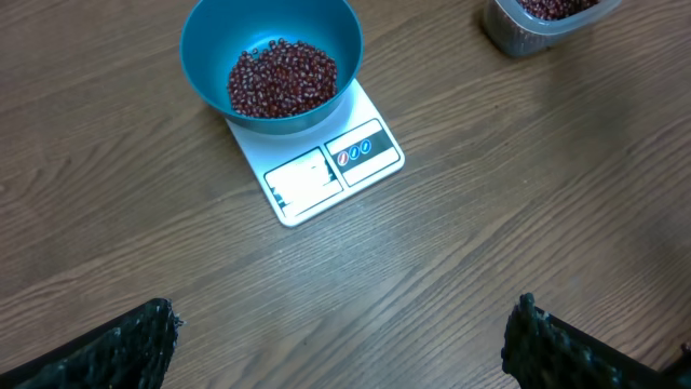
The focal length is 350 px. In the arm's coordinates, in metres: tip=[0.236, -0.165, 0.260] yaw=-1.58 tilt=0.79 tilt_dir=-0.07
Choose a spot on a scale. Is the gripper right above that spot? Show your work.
Scale: at (315, 165)
Spot straight below the gripper: (329, 316)
Error right in the image ≈ -0.018 m
Error up in the image ≈ 0.151 m
Image right, in the arm's axes = (cos(yaw), sin(yaw)) = (cos(-1.58), sin(-1.58)) = (-0.009, -1.000)
Image up, in the arm's axes = (-sin(yaw), cos(yaw)) = (1.000, -0.009)
Move = error right * image right + error up * image up = -0.018 * (-0.009, -1.000) + 0.151 * (1.000, -0.009) = (0.151, 0.017) m
Target = tip + move = (0.236, -0.165) + (0.151, 0.017) = (0.387, -0.148) m
Length of the move = sqrt(0.151^2 + 0.017^2) = 0.152 m
Lined up (within 0.02 m)? 0.152 >= 0.02, so no
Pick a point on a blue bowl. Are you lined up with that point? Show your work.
Blue bowl: at (231, 26)
Spot straight below the gripper: (329, 316)
Error right in the image ≈ -0.112 m
Error up in the image ≈ 0.286 m
Image right, in the arm's axes = (cos(yaw), sin(yaw)) = (cos(-1.58), sin(-1.58)) = (-0.009, -1.000)
Image up, in the arm's axes = (-sin(yaw), cos(yaw)) = (1.000, -0.009)
Move = error right * image right + error up * image up = -0.112 * (-0.009, -1.000) + 0.286 * (1.000, -0.009) = (0.287, 0.109) m
Target = tip + move = (0.236, -0.165) + (0.287, 0.109) = (0.523, -0.056) m
Length of the move = sqrt(0.287^2 + 0.109^2) = 0.307 m
Lined up (within 0.02 m)? 0.307 >= 0.02, so no
